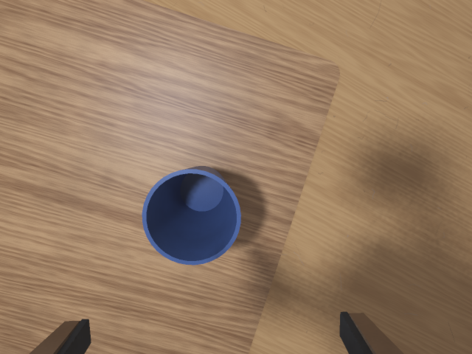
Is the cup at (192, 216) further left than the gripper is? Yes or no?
yes
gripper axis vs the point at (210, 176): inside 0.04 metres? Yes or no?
yes
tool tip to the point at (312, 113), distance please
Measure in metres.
around 0.28 metres
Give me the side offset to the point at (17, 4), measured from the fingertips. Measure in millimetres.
left 194 millimetres
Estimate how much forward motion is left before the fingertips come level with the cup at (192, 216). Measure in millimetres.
around 237 millimetres
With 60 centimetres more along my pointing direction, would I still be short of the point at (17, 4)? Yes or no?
no
